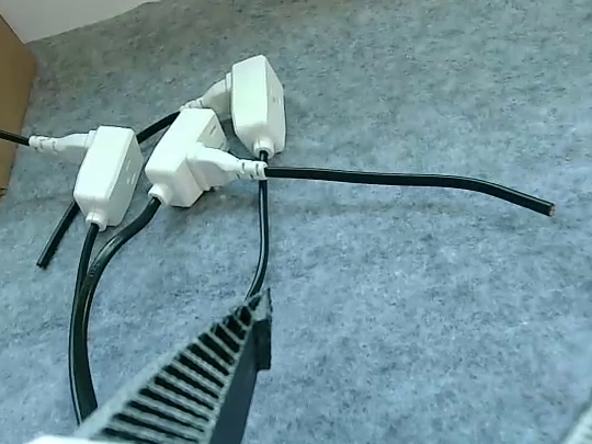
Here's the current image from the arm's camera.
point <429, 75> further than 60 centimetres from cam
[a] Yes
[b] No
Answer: b
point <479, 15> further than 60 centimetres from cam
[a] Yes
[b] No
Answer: b
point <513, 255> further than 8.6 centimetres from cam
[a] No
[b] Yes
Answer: b
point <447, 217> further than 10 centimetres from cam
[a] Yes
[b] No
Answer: a
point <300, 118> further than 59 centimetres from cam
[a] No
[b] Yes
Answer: a
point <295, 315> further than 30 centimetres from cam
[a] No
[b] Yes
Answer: a
